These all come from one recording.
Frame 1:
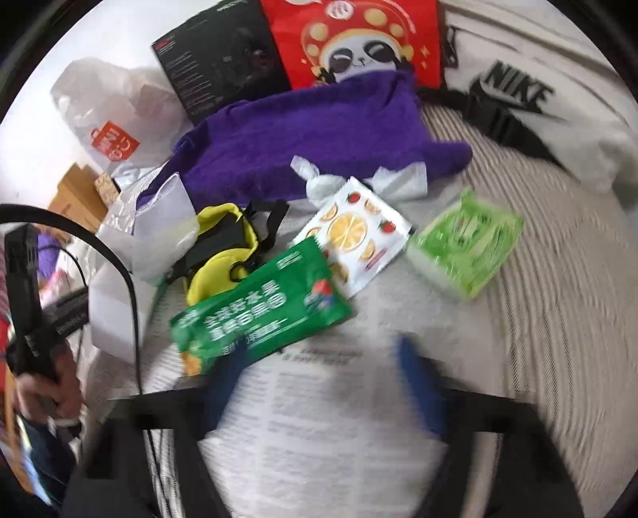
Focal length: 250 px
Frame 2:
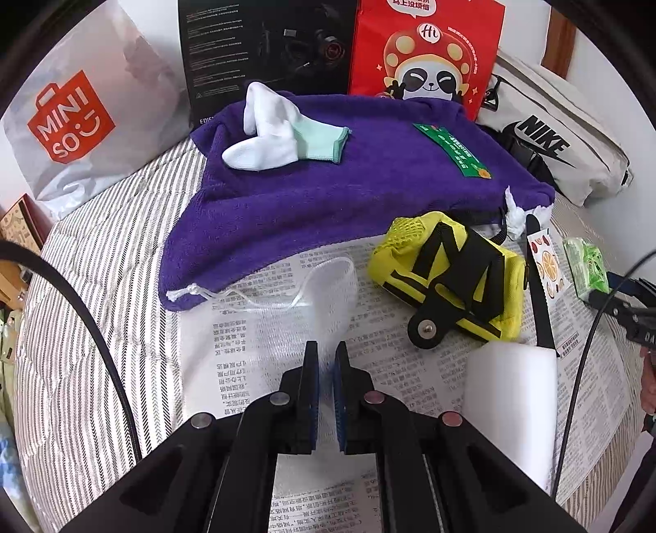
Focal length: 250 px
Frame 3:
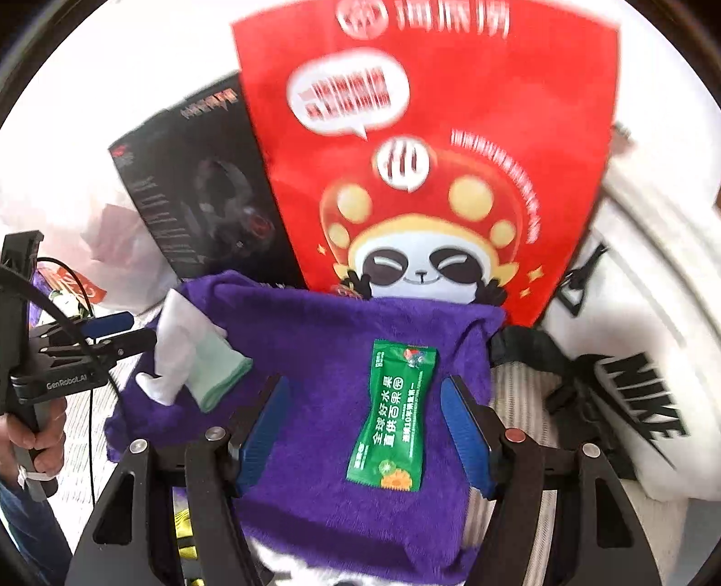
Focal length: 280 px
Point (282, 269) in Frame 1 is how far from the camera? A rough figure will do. 142 mm
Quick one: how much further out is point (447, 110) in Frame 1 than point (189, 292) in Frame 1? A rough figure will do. 103 mm
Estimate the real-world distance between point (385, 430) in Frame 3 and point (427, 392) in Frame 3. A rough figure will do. 46 mm
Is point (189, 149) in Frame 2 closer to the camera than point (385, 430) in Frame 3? no
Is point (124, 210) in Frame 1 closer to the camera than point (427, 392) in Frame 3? no
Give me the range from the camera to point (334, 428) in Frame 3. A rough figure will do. 205 mm
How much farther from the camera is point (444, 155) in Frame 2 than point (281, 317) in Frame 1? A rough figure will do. 106 mm
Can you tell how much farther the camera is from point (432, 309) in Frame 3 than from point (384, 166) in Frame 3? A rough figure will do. 53 mm
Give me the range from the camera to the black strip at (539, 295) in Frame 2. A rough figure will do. 152 mm
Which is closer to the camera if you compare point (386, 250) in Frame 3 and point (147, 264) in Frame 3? point (386, 250) in Frame 3
